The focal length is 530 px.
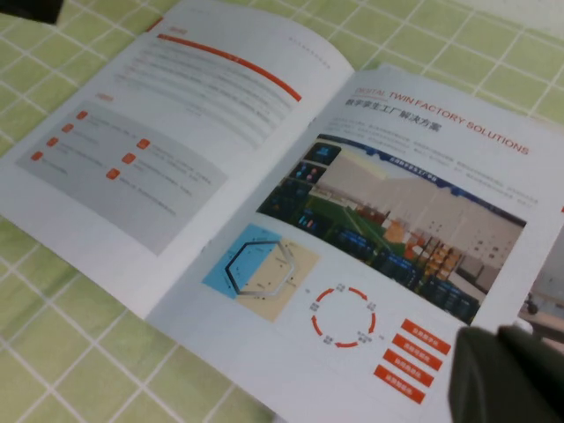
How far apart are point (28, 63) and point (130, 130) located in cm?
15.8

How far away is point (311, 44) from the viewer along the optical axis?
0.511 meters

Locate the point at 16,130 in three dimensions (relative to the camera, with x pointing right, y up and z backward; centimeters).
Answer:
(-24.4, 8.6, -49.9)

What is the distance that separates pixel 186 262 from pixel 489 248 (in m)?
0.219

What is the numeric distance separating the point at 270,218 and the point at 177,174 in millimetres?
104

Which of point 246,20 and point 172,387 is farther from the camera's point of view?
point 246,20

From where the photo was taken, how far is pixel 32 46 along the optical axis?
1.836 feet

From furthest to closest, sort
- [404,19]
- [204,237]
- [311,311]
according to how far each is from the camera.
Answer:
[404,19] → [204,237] → [311,311]

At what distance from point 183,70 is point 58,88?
0.124m

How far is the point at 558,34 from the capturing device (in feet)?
1.599

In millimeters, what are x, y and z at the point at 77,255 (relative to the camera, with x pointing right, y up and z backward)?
(-157, -25, -419)

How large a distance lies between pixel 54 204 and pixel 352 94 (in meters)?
0.270

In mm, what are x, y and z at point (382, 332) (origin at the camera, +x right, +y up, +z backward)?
(63, -68, -331)

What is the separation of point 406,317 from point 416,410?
5.5cm

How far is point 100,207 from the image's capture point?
17.38 inches

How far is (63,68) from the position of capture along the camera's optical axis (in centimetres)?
53.8

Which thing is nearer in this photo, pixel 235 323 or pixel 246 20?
pixel 235 323

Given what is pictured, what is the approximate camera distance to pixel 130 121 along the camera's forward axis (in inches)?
19.18

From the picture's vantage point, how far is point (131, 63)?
0.527m

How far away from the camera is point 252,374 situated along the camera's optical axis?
1.069 ft

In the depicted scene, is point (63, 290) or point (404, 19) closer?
point (63, 290)

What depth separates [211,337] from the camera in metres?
0.343

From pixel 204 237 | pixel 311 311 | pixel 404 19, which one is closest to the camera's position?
pixel 311 311
